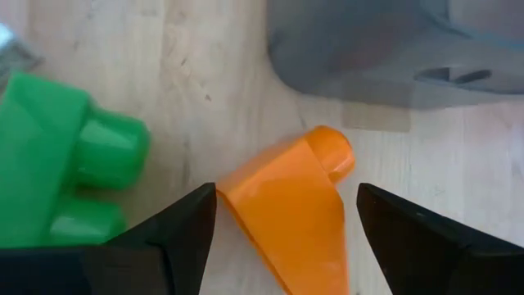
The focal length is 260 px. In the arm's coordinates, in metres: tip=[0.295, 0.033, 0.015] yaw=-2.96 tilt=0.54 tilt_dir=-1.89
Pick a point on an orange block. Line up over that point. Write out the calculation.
Orange block: pixel (291, 204)
Where the gripper would land: (289, 193)
Gap right in the image ≈ -0.002 m
Gap up in the image ≈ -0.004 m
Image right, in the arm's axes = (cos(yaw), sin(yaw)) = (cos(-2.96), sin(-2.96)) = (-0.984, -0.181)
Image up, in the arm's axes = (-sin(yaw), cos(yaw)) = (0.181, -0.984)
Move = gap right × image right + gap up × image up = -0.002 × (-0.984, -0.181) + (-0.004) × (0.181, -0.984) = (0.001, 0.004) m
Target = tip + move = (0.295, 0.033) + (0.001, 0.004) = (0.296, 0.037) m
Distance to move = √(0.001² + 0.004²) = 0.004 m
Lined up before moving (within 0.02 m)? 0.004 < 0.02, so yes
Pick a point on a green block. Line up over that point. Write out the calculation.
Green block: pixel (66, 164)
Where the gripper would land: (289, 193)
Gap right in the image ≈ -0.074 m
Gap up in the image ≈ 0.010 m
Image right, in the arm's axes = (cos(yaw), sin(yaw)) = (cos(-2.96), sin(-2.96)) = (-0.984, -0.181)
Image up, in the arm's axes = (-sin(yaw), cos(yaw)) = (0.181, -0.984)
Move = gap right × image right + gap up × image up = -0.074 × (-0.984, -0.181) + 0.010 × (0.181, -0.984) = (0.075, 0.004) m
Target = tip + move = (0.295, 0.033) + (0.075, 0.004) = (0.370, 0.037) m
Distance to move = √(0.075² + 0.004²) = 0.075 m
Lined up before moving (within 0.02 m)? 0.075 ≥ 0.02, so no
